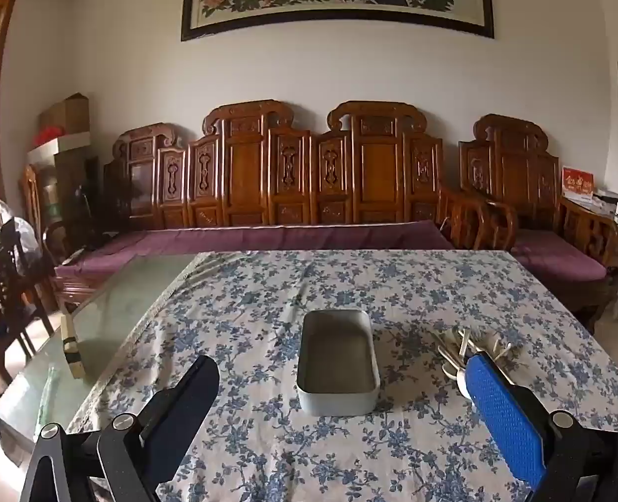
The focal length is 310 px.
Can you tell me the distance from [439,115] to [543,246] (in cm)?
89.1

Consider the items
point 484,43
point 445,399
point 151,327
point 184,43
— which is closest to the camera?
point 445,399

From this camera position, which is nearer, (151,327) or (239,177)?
(151,327)

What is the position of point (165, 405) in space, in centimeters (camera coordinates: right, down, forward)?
(-4.6, 4.6, 7.8)

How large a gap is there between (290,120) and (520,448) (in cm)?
166.6

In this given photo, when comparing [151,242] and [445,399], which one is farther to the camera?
[151,242]

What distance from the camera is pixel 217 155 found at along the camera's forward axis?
63.30 inches

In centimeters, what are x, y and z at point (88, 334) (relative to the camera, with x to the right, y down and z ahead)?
(-56.1, 19.4, 59.8)

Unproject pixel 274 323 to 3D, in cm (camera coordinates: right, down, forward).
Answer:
(-7.6, 15.3, 63.6)

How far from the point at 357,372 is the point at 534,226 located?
1600 mm

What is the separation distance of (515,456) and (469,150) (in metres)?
1.728

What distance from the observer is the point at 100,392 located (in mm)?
434

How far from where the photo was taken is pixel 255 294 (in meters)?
0.751

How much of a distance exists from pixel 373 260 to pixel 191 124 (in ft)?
4.575

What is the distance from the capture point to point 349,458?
0.335 m

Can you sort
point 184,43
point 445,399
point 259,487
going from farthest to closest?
point 184,43 > point 445,399 > point 259,487

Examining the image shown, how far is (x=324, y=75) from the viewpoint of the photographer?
4.786 feet

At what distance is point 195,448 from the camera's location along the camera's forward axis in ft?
1.157

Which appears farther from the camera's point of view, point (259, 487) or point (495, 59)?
point (495, 59)

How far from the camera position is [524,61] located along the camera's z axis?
122.5 centimetres

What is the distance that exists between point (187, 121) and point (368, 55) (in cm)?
109.0

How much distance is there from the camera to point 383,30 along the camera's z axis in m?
1.318

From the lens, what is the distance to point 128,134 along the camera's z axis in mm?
1626
